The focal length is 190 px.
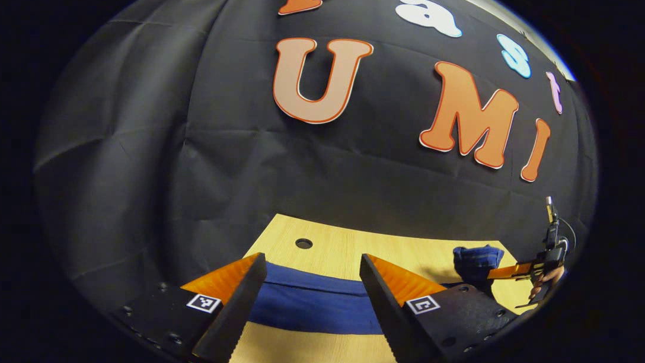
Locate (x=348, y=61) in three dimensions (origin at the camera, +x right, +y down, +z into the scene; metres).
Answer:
(0.067, -0.332, 0.374)

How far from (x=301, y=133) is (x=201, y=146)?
1.054 ft

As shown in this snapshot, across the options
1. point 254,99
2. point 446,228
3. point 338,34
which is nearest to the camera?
point 338,34

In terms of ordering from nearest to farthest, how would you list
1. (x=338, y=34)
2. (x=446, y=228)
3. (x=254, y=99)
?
(x=338, y=34) → (x=254, y=99) → (x=446, y=228)

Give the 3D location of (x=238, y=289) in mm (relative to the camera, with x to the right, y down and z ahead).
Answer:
(-48, 73, 87)

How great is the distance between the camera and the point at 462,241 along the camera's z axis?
61.8cm

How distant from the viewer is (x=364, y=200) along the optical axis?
0.56m

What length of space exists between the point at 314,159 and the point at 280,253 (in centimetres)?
31.8

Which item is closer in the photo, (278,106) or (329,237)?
(278,106)

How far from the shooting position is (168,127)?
38.2 centimetres

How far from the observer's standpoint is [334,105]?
1.431 feet

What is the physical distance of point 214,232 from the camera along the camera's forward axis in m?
0.61

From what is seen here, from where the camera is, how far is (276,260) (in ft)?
1.53

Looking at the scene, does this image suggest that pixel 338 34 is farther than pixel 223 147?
No

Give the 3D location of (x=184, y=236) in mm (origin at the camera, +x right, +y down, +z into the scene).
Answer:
(-520, 241, 550)

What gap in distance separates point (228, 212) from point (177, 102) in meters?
0.45

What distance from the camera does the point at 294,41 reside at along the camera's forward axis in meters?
0.36

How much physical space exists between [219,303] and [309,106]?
0.48 m

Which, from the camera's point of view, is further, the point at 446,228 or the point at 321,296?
the point at 446,228

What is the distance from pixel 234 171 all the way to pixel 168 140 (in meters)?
0.24

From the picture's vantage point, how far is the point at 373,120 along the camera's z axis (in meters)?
0.45

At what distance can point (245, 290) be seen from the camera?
91mm

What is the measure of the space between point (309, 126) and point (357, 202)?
291 millimetres
